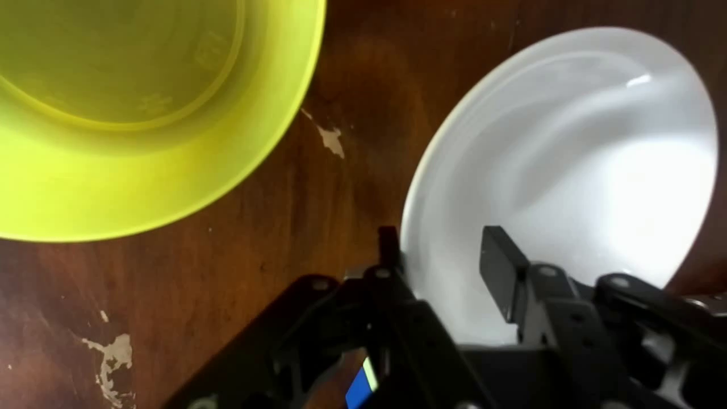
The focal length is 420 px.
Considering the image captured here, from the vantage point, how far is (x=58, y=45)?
0.415 ft

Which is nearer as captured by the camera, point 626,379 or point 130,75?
point 626,379

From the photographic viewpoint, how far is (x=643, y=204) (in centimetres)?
17.2

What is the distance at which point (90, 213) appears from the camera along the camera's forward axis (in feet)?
0.351

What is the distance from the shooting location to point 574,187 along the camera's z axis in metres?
0.176

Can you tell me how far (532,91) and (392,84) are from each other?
0.165 feet

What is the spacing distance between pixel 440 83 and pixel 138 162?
0.110 meters

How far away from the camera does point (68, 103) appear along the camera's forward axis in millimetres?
132

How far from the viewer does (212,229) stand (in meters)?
0.160

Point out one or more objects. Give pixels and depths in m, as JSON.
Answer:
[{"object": "white plate", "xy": [545, 153], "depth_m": 0.167}, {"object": "lime-green bowl", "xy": [142, 171], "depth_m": 0.124}]

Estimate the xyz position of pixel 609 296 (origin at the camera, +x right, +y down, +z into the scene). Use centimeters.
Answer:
(6.8, 2.5, 11.7)

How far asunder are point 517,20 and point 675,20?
0.255ft

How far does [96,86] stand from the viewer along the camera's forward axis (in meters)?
0.132

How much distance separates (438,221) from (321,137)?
0.185ft

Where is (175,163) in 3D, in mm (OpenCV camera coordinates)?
(-57, -13, 125)

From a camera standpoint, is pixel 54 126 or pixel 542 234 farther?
pixel 542 234

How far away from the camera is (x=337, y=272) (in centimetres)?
18.1
